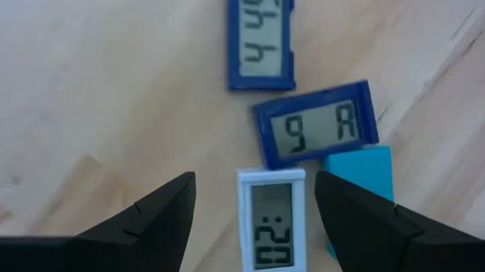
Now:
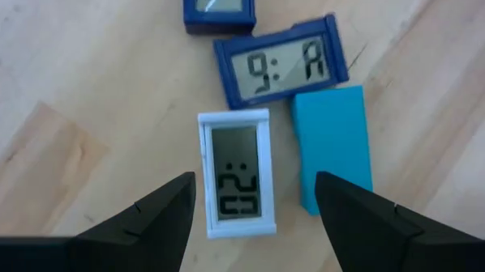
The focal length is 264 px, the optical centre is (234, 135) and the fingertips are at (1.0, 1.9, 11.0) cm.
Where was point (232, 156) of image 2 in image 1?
[269, 210]
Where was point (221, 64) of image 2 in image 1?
[261, 126]
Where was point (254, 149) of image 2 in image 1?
[289, 204]
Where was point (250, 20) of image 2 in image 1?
[289, 86]
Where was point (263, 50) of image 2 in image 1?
[300, 113]
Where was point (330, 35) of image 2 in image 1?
[362, 100]
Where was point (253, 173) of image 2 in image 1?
[287, 226]
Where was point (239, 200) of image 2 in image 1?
[274, 250]
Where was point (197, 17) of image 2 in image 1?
[240, 82]
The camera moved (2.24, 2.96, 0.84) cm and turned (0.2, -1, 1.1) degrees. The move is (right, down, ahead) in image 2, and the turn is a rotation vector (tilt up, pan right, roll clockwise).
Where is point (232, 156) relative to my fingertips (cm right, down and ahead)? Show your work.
Same point in image 1: (269, 210)
Lens distortion: small
With the camera's turn undone = (269, 210) rotated by (-0.2, 1, -1.1) degrees = (275, 210)
Parallax in y = 210 - 156 = 54 px
Pixels from centre = 210 - 135 = 75 px
Depth = (focal length * move down - pixels from centre * move ahead) / parallax = (264 * 2.96 - 75 * 0.84) / 54 = (781.44 - 63) / 54 = 718.44 / 54 = 13.3 cm
Right of the camera = (x - centre x) * depth / focal length = (232 - 234) * 13.3 / 264 = -0.1 cm
Down from the camera = (y - centre y) * depth / focal length = (156 - 135) * 13.3 / 264 = 1.1 cm
Offset = (right, down, depth) - fingertips = (-0.1, 1.1, 13.3) - (1.0, 1.9, 11.0) = (-1.1, -0.8, 2.3) cm
If I closed now, would that point be between the fingertips? no
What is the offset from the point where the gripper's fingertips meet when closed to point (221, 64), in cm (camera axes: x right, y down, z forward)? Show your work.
Same point in image 1: (261, 126)
Lens distortion: small
With the camera's turn undone = (261, 126) rotated by (-0.2, 1, -1.1) degrees = (265, 126)
Parallax in y = 126 - 64 = 62 px
Pixels from centre = 126 - 135 = -9 px
Depth = (focal length * move down - pixels from centre * move ahead) / parallax = (264 * 2.96 - (-9) * 0.84) / 62 = (781.44 - (-7.56)) / 62 = 789 / 62 = 12.7 cm
Right of the camera = (x - centre x) * depth / focal length = (221 - 234) * 12.7 / 264 = -0.6 cm
Down from the camera = (y - centre y) * depth / focal length = (64 - 135) * 12.7 / 264 = -3.4 cm
Offset = (right, down, depth) - fingertips = (-0.6, -3.4, 12.7) - (1.0, 1.9, 11.0) = (-1.6, -5.3, 1.7) cm
If I closed now, would that point be between the fingertips? no
